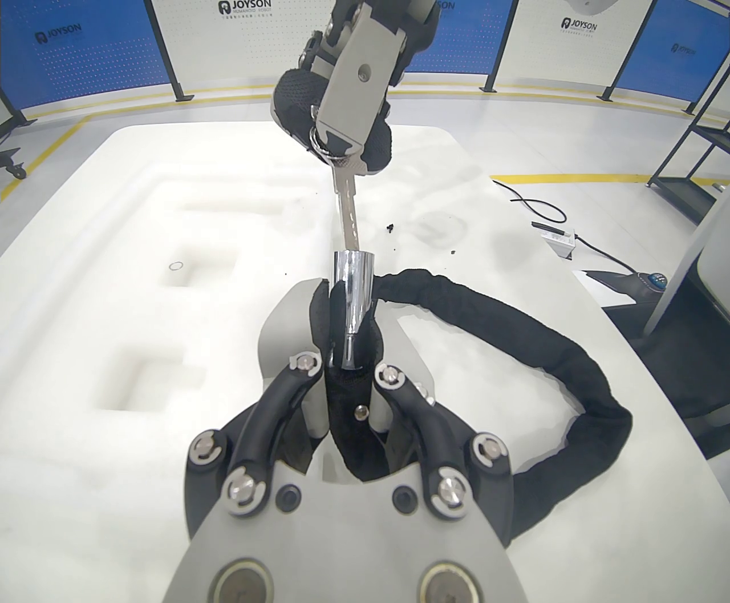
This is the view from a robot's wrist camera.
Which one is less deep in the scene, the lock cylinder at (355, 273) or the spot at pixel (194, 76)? The closer one is the lock cylinder at (355, 273).
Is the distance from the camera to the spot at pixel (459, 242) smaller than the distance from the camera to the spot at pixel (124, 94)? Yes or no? Yes
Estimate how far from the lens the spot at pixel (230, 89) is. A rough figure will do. 2.6 meters.
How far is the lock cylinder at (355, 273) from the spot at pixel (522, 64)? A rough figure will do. roughly 4.0 meters
